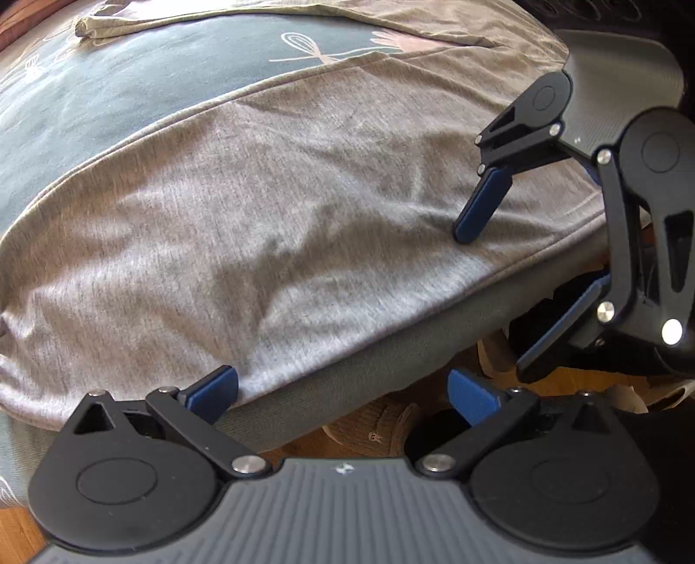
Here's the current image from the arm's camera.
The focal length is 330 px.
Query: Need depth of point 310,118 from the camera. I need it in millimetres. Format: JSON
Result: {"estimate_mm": 205}
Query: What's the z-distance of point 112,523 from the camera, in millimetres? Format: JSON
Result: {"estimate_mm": 34}
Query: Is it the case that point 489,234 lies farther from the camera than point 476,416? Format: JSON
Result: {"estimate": true}
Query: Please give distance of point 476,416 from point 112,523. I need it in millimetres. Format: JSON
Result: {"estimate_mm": 116}
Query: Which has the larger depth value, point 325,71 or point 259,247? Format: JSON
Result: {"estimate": "point 325,71"}
